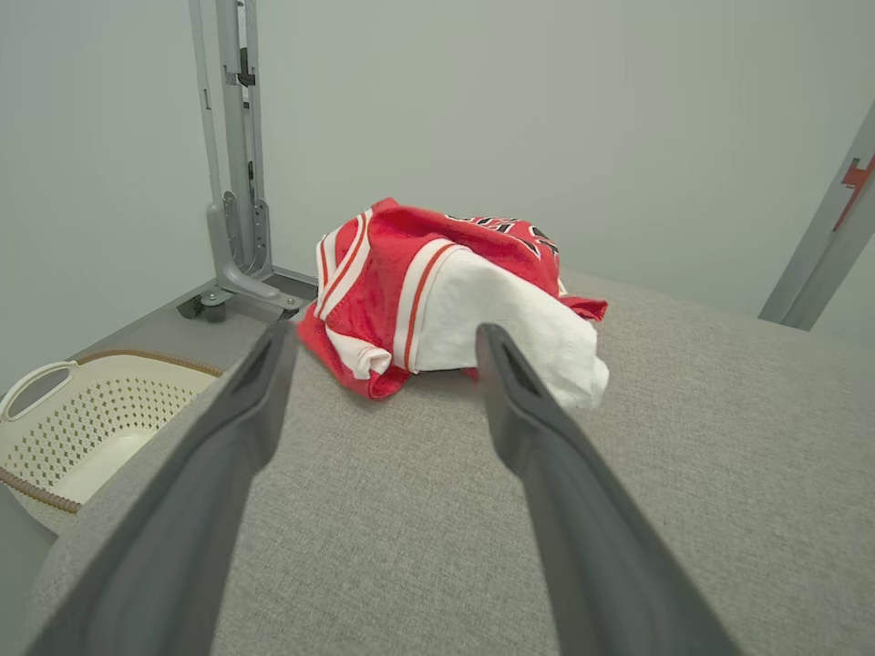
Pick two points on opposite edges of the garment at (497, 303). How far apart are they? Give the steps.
True size ~ 21.0 cm
Opposite edges: (319, 295), (605, 308)
Size in the image = sqrt((605 - 319)**2 + (308 - 295)**2) = 286 px
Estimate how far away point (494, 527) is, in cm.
22.4
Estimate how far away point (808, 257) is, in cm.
62.8
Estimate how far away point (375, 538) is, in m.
0.220
